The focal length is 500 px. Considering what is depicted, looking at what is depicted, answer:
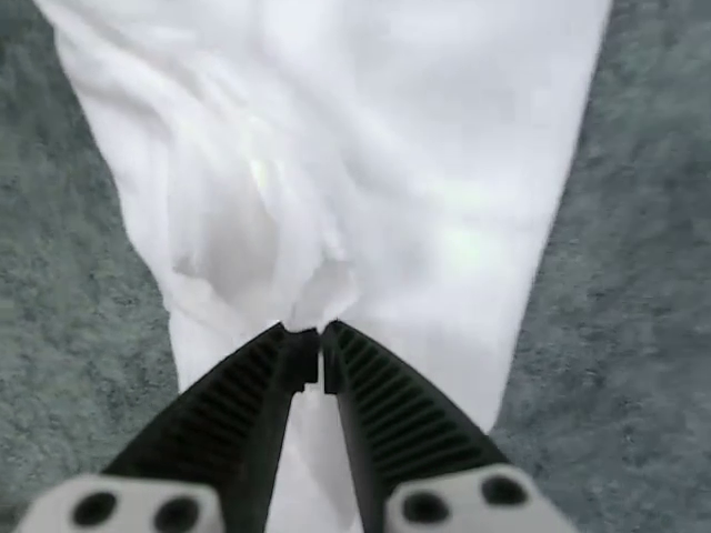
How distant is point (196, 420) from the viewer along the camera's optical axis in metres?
0.093

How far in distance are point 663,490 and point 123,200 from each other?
20.0 cm

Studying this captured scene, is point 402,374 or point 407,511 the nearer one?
point 407,511

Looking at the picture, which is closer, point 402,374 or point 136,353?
point 402,374

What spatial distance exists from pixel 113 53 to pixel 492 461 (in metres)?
0.115

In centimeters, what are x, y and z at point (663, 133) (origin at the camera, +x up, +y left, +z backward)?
(3.0, -7.5, -12.0)

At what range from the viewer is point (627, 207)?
0.423 ft

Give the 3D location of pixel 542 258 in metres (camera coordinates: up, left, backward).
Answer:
(0.000, -0.052, -0.135)

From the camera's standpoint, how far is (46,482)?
0.637ft

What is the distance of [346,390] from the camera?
0.342 ft

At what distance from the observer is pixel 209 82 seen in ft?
0.389

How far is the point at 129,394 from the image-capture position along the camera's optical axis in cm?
16.9

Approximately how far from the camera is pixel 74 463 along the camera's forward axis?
18.7 cm

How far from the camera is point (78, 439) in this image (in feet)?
0.594

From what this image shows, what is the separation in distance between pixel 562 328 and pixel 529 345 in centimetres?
1.1

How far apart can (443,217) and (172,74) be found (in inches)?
2.89

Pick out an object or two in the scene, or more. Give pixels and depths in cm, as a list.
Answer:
- white shirt [367, 146]: 12.3 cm

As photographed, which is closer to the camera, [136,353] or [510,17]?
[510,17]
